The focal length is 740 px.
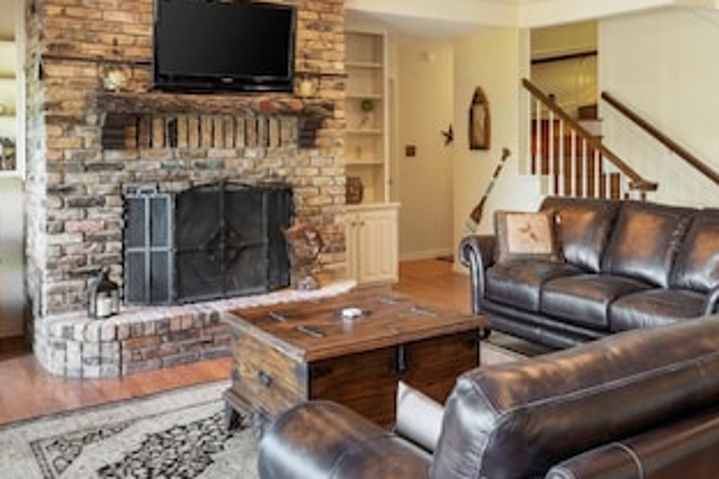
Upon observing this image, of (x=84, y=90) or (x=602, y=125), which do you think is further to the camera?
(x=602, y=125)

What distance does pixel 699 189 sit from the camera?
5983 mm

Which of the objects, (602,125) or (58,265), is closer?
(58,265)

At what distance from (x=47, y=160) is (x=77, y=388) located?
133 cm

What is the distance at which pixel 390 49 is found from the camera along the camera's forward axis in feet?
22.8

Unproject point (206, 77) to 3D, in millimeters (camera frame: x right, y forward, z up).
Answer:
(-981, 5025, 1084)

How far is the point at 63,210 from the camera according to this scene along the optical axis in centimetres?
478

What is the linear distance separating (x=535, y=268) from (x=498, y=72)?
9.66ft

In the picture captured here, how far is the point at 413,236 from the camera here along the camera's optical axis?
27.9 ft

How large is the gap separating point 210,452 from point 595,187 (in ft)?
13.2

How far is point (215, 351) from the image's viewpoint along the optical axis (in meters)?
4.93

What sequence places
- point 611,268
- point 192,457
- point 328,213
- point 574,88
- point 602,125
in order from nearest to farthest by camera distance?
1. point 192,457
2. point 611,268
3. point 328,213
4. point 602,125
5. point 574,88

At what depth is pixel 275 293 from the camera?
5.27m

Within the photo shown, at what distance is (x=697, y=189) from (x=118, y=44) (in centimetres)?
460

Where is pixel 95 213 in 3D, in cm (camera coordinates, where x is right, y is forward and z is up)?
(-156, 487, 19)

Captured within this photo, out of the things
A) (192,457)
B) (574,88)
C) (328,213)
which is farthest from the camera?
(574,88)

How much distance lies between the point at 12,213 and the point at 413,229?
4.18 metres

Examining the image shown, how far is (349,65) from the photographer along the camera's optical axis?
6.89 metres

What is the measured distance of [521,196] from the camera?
6932 mm

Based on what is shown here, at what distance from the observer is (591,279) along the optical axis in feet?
14.1

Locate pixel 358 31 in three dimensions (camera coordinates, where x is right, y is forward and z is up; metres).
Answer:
(0.00, 6.72, 1.92)

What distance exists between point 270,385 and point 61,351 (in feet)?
6.03

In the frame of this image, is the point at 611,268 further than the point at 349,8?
No
